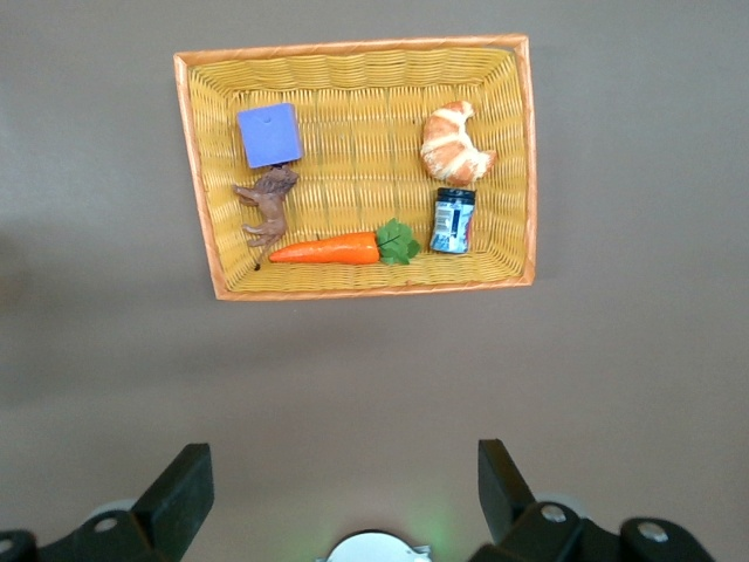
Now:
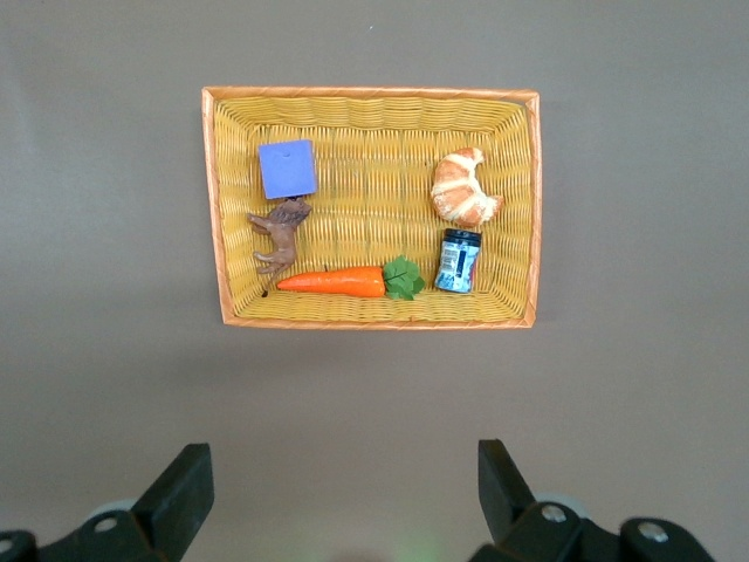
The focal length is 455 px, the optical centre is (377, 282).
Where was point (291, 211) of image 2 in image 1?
[278, 179]
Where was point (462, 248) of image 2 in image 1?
[456, 207]
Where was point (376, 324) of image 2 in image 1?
[372, 291]
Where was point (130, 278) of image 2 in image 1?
[120, 259]
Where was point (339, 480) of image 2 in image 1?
[347, 449]
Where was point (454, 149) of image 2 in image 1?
[442, 103]
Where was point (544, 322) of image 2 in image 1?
[544, 279]
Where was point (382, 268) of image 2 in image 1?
[375, 233]
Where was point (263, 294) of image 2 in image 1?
[256, 267]
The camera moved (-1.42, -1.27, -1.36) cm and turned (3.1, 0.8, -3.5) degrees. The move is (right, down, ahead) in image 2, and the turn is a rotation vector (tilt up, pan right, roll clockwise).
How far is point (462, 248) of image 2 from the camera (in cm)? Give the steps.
In image 1: (456, 207)
Lens distortion: small
With the camera's turn undone = (456, 207) rotated by (-3.1, -0.8, 3.5) degrees = (453, 237)
Parallax in y = 237 - 248 = -11 px
Pixels from centre = 237 - 282 = -45 px
Depth = (focal length · move down - pixels from centre · move ahead) / parallax = (455 · (-1.27) - (-45) · (-1.36)) / (-11) = (-577.85 - 61.2) / (-11) = -639.05 / (-11) = 58.1 cm
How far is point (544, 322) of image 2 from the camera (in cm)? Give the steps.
In image 1: (544, 279)
Lens distortion: small
With the camera's turn undone = (544, 279) rotated by (-3.1, -0.8, 3.5) degrees = (536, 314)
Parallax in x = 536 - 544 = -8 px, too small to triangulate
Depth by eye ≈ 63.1 cm
